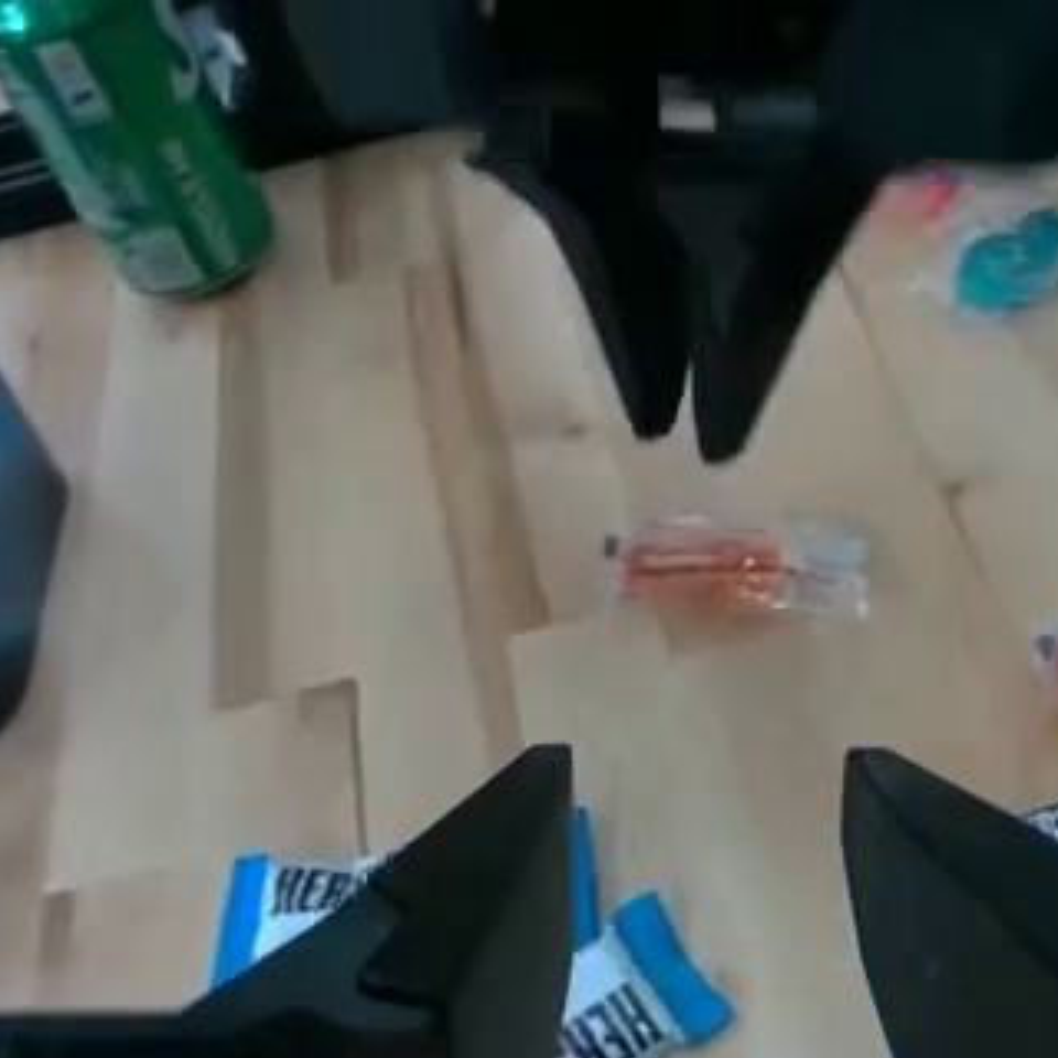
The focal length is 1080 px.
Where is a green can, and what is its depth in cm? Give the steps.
Pixel: (94, 61)
Endpoints: (52, 166), (206, 89)
Size in the image = sqrt((206 - 52)^2 + (166 - 89)^2) = 172 px
Actual size ≈ 5.9 cm
Depth = focal length * actual size / size in the image = 1080 * 5.9 / 172 = 37.0 cm
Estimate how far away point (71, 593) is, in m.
0.339
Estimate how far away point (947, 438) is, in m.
0.321
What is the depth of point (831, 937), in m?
0.242
